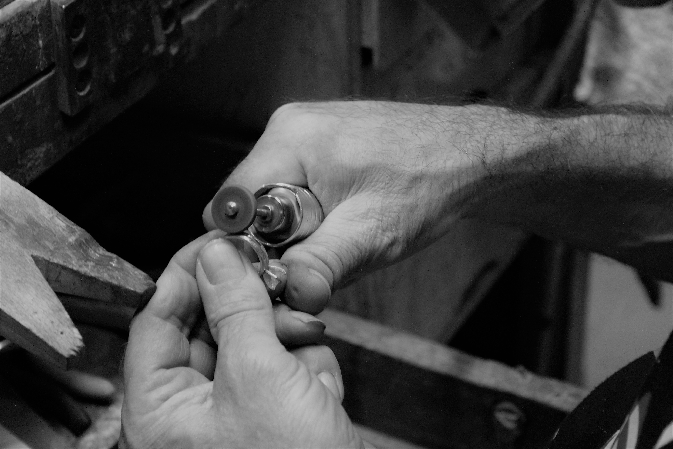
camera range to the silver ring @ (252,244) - 468mm
